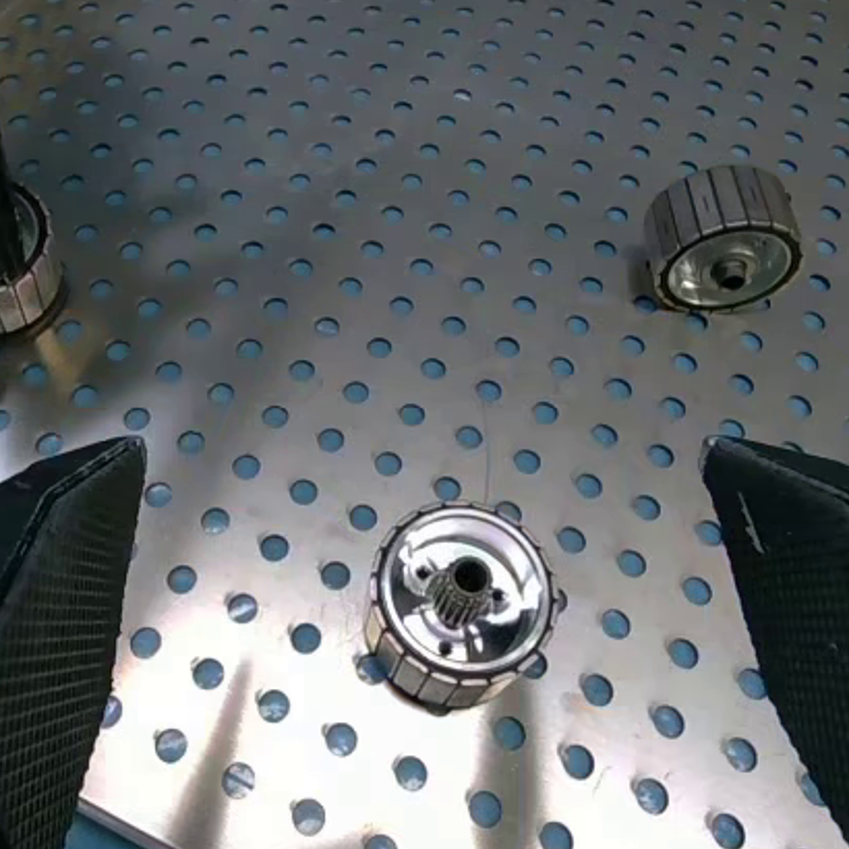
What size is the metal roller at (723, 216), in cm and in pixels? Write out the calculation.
Actual size ≈ 3.9 cm
Edge pixels: (723, 166), (723, 309)
Size in pixels = 309 - 166 = 143 px
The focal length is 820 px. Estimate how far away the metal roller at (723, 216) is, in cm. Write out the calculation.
Distance from the camera = focal length × actual size / size in pixels = 820 × 3.9 / 143 = 22.4 cm
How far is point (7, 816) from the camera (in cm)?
6.3
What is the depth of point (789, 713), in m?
0.084
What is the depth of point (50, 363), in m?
0.211
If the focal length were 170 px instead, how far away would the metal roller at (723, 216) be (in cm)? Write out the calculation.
Distance from the camera = focal length × actual size / size in pixels = 170 × 3.9 / 143 = 4.6 cm
